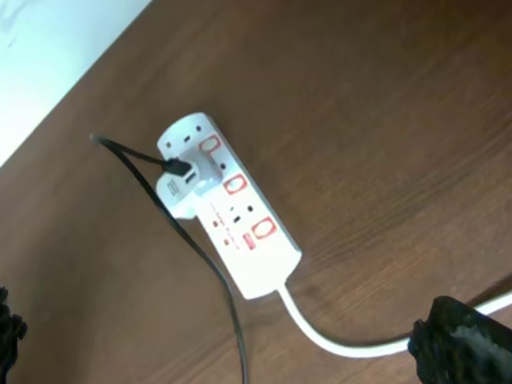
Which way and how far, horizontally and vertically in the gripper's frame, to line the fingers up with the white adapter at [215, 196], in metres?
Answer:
Move 0.009m left and 0.150m down.
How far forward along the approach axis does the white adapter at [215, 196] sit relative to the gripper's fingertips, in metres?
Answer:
0.313m ahead.
